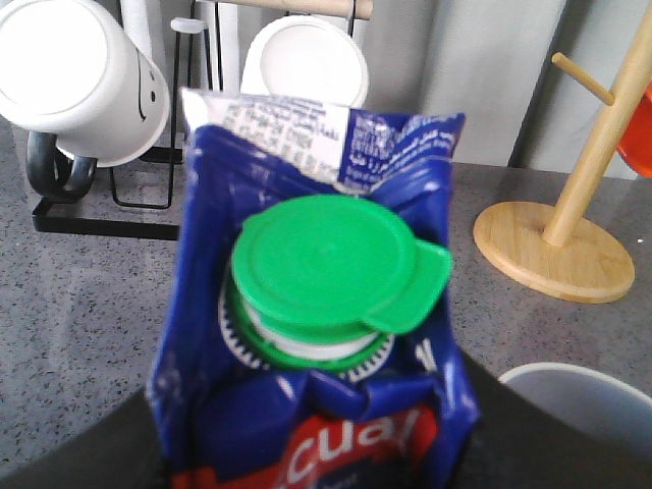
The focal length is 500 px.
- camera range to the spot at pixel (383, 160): 9.2 cm
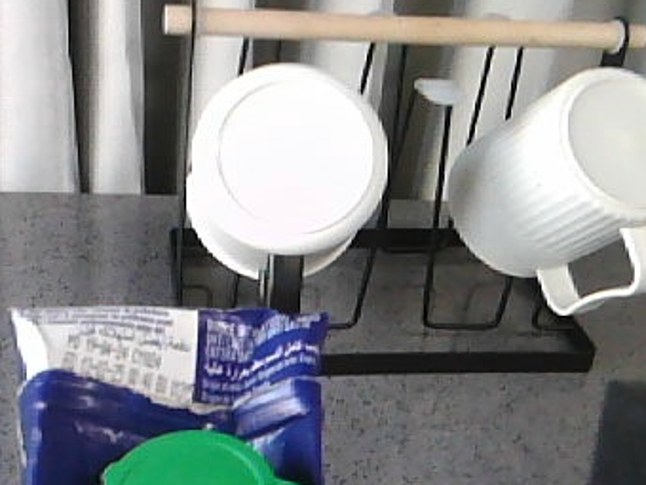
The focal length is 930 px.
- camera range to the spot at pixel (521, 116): 45.7 cm
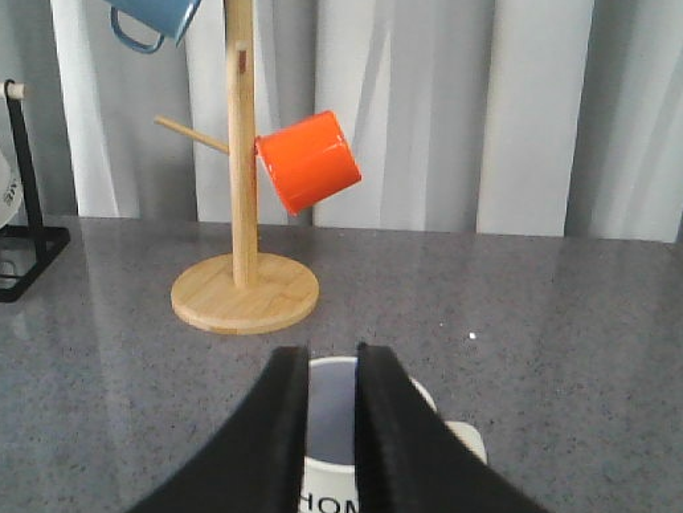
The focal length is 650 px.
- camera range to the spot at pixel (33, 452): 41.3 cm
